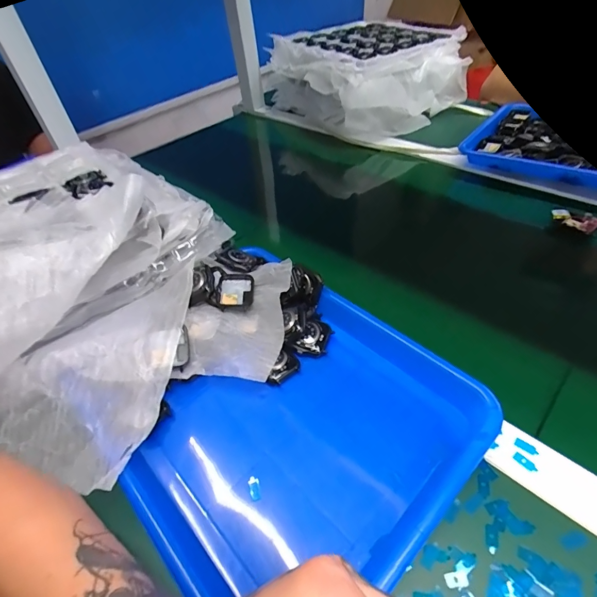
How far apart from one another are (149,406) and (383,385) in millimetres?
205

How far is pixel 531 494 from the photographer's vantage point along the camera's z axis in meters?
0.27

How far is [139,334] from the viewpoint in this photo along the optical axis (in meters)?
0.34

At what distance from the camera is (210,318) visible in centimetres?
36.3

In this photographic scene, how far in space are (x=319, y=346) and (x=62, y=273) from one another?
24.1cm

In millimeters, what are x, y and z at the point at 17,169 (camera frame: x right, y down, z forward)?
(-361, -165, 475)

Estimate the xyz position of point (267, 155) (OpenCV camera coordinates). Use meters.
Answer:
(-0.078, -0.356, 0.919)

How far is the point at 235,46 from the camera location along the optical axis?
73.7cm

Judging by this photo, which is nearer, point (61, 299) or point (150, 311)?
point (61, 299)

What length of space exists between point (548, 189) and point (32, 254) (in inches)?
25.23

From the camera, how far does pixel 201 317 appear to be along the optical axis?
1.201 feet

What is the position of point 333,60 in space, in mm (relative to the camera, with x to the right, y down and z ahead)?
(64, -440, 683)

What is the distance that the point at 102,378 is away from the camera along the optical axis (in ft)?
1.05

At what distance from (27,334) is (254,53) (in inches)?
29.03

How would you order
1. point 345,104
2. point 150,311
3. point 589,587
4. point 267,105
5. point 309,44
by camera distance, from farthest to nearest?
1. point 267,105
2. point 309,44
3. point 345,104
4. point 150,311
5. point 589,587

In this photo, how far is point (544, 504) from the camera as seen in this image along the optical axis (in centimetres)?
26.3

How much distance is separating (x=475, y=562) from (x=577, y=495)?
0.09 meters

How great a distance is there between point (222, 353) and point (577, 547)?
293mm

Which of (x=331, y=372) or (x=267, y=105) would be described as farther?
(x=267, y=105)

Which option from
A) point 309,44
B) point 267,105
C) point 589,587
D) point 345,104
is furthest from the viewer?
point 267,105

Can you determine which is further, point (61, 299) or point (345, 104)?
point (345, 104)

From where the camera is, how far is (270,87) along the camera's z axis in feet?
2.77

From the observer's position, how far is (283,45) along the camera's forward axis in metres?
0.76
